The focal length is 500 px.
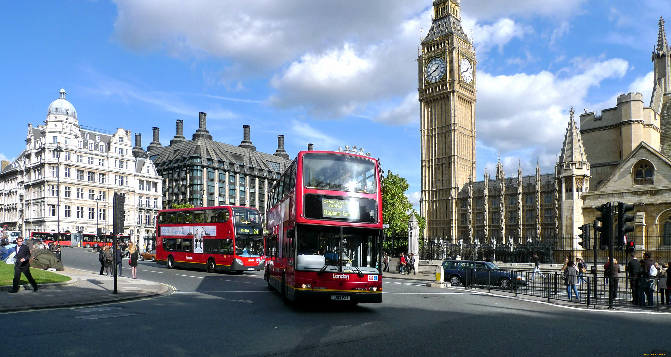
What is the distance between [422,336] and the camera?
9.19 m

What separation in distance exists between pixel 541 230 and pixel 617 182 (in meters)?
53.8

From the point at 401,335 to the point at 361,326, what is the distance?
1289 millimetres

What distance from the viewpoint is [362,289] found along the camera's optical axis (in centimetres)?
1259

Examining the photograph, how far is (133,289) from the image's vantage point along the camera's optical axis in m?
17.2

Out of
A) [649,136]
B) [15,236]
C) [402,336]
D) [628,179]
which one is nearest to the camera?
[402,336]

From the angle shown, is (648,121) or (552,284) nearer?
(552,284)

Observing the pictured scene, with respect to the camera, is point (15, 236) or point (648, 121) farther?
point (15, 236)

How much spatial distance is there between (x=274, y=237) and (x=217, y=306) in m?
4.19

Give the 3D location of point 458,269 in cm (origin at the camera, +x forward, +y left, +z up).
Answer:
(2523, -624, -465)

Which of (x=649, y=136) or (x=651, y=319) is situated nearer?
(x=651, y=319)

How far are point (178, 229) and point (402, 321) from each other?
22245mm

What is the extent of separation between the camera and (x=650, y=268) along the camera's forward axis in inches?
640

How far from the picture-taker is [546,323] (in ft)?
37.2

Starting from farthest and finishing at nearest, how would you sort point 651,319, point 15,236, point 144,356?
point 15,236 > point 651,319 > point 144,356

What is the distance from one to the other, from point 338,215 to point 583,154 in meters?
21.1

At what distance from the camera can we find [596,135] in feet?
125

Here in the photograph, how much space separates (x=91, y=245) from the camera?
64875 millimetres

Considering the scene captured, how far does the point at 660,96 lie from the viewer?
128 feet

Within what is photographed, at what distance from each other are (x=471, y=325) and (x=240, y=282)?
1352 centimetres

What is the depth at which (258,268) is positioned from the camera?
91.8 feet

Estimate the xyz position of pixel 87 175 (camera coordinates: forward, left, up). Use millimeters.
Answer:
(73938, 36954, 518)

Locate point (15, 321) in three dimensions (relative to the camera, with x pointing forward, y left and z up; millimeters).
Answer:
(10250, 6615, -2961)
